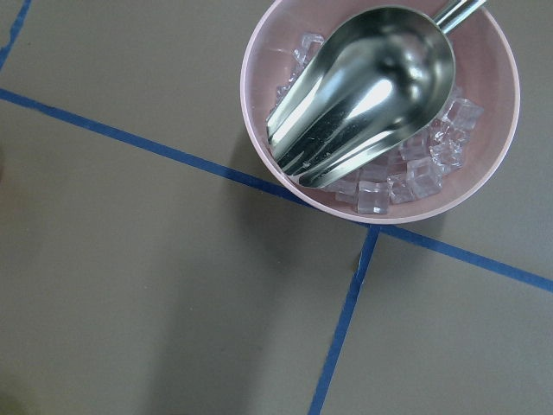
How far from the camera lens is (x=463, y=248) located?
1.193 feet

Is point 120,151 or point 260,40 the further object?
point 120,151

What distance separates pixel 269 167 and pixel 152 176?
14.9 centimetres

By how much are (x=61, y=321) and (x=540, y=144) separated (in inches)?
18.54

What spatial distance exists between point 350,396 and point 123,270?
23.1 centimetres

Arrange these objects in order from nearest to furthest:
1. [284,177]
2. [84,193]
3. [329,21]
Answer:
[284,177]
[329,21]
[84,193]

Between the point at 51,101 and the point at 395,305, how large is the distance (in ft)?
1.243

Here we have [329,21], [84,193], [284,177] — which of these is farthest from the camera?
[84,193]

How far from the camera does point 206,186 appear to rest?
37.5cm

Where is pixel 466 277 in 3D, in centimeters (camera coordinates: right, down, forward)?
(17.0, 6.5, 36.0)

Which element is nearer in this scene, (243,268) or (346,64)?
(346,64)

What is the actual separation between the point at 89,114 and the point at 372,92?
0.268m

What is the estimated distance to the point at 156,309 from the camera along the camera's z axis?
1.180 feet

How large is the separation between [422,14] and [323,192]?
0.145m

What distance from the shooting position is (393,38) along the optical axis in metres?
0.294

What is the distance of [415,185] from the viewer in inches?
12.77

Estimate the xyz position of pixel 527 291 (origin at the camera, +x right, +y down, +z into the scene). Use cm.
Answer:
(22.4, 7.7, 35.8)

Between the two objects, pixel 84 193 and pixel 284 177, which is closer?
pixel 284 177

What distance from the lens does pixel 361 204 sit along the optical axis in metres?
0.323

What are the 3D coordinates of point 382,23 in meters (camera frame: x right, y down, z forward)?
(0.077, -0.133, 0.292)

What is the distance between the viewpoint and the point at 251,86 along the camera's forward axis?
0.306 m

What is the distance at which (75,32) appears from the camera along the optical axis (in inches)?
15.71

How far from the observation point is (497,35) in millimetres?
297
